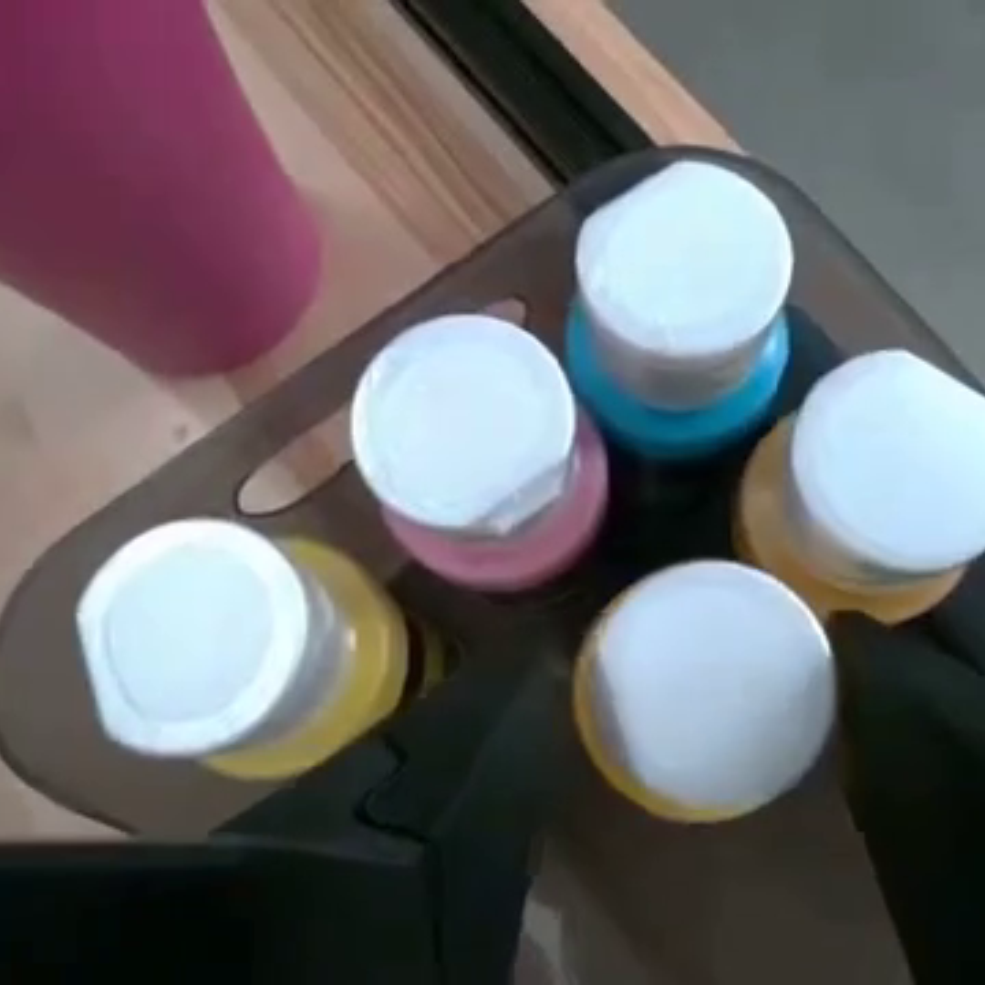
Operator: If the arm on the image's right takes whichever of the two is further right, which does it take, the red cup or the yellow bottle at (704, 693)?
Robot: The yellow bottle.
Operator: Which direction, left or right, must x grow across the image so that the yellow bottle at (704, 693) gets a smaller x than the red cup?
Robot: Left.
